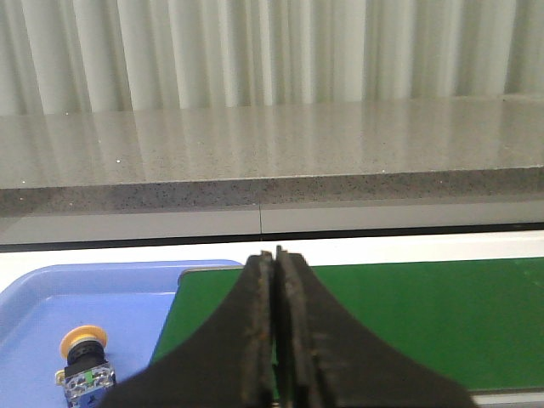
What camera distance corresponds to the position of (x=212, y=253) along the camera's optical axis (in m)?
0.563

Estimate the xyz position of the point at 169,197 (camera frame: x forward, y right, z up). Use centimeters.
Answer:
(57.4, -14.2, -1.7)

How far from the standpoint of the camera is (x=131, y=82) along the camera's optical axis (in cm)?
106.4

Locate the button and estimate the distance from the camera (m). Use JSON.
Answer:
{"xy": [83, 367], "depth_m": 0.333}

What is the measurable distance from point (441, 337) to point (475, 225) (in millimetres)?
339

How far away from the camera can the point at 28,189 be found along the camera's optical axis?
570 millimetres

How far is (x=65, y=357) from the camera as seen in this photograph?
365 millimetres

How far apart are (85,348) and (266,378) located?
13.54 inches

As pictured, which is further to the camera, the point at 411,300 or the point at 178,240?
the point at 178,240

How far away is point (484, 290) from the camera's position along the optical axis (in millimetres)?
350

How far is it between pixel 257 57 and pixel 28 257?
682 millimetres

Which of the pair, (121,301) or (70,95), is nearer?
(121,301)

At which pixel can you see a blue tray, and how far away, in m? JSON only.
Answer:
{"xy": [102, 285], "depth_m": 0.480}

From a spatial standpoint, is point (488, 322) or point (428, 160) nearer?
point (488, 322)

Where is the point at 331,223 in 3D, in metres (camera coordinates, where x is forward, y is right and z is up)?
(0.591, 0.083, -0.054)

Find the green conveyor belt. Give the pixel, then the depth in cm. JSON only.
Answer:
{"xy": [425, 314], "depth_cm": 32.6}

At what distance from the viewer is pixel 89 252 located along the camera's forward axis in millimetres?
587

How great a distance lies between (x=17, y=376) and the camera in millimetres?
370

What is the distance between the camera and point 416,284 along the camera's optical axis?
1.190 ft

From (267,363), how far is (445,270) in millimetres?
348
